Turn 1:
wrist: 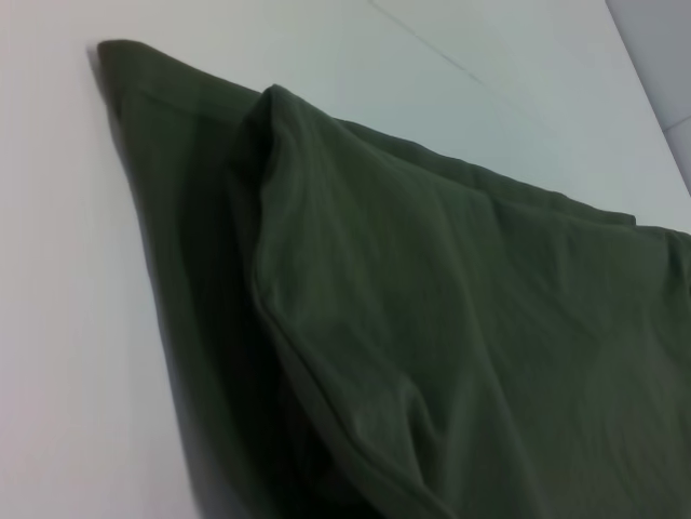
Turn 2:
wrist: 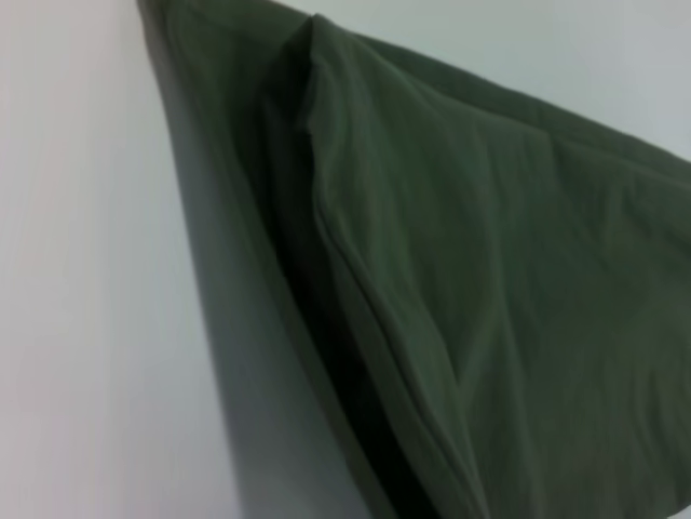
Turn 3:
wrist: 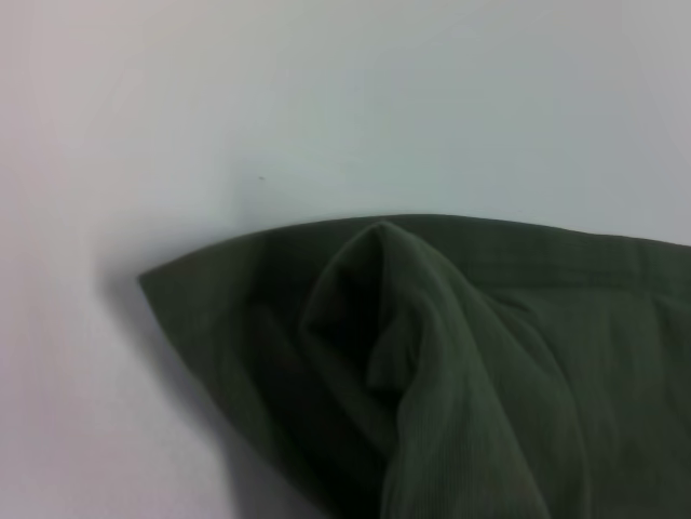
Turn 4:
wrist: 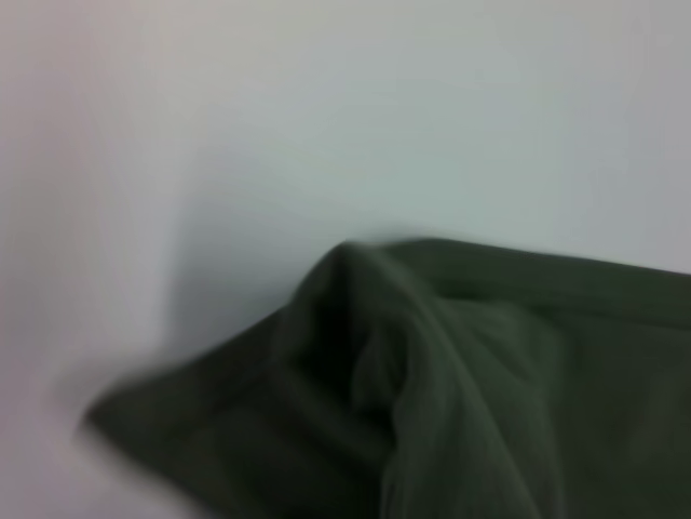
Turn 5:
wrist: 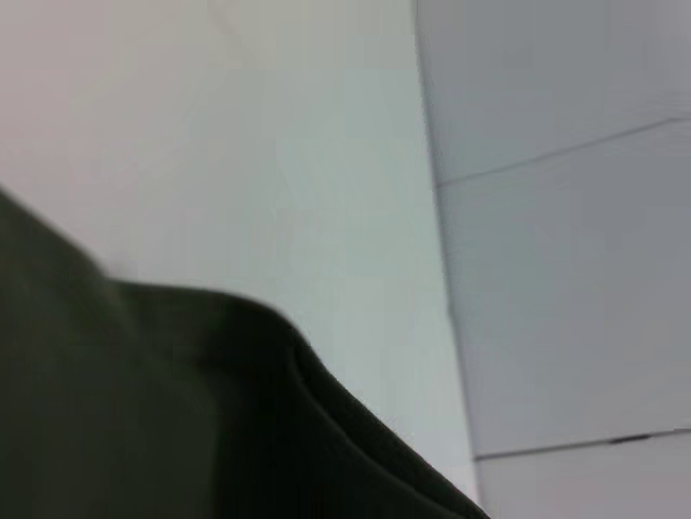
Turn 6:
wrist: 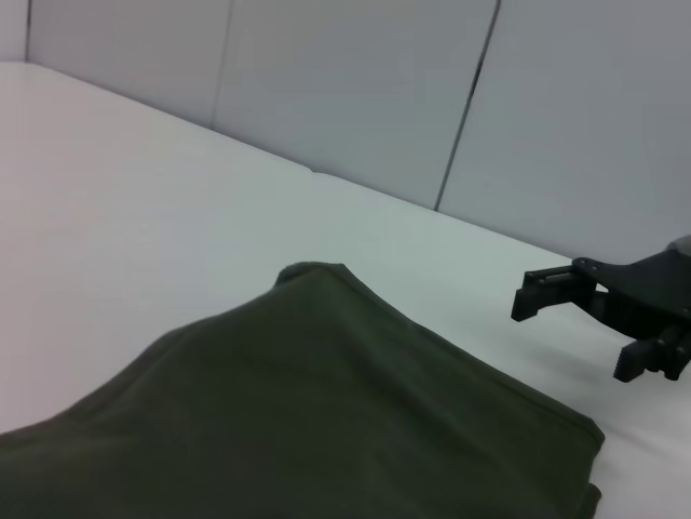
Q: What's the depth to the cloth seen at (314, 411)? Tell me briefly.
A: Close to 386 millimeters.
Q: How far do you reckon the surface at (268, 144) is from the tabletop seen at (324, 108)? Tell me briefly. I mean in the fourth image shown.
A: Straight line: 33 millimeters.
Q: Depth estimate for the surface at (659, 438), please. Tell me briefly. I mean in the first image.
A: About 440 millimeters.
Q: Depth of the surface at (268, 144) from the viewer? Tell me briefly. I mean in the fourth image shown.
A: About 278 millimeters from the camera.
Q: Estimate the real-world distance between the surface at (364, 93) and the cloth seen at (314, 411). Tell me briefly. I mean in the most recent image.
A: Just about 597 millimeters.
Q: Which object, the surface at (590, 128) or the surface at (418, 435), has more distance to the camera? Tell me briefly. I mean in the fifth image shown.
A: The surface at (590, 128) is the more distant one.
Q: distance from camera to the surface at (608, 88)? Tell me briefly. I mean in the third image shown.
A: Approximately 361 millimeters.
